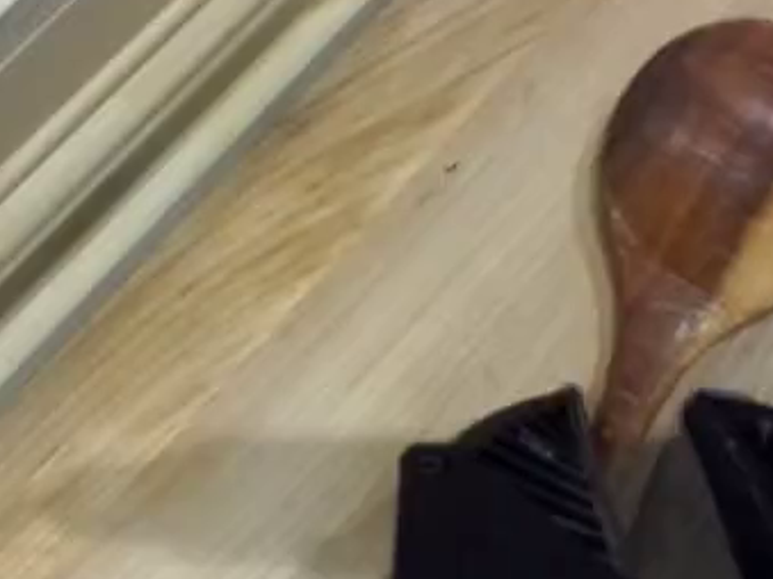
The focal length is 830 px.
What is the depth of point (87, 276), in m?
0.205
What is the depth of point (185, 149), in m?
0.213
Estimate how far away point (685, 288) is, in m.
0.207
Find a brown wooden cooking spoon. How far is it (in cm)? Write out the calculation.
Location: (742, 158)
Opposite edges: (608, 127), (770, 310)
Size in pixels = √((770 − 608)² + (310 − 127)²) = 244 px
Real size ≈ 6.2 cm
Depth = focal length × real size / size in pixels = 830 × 6.2 / 244 = 21.1 cm
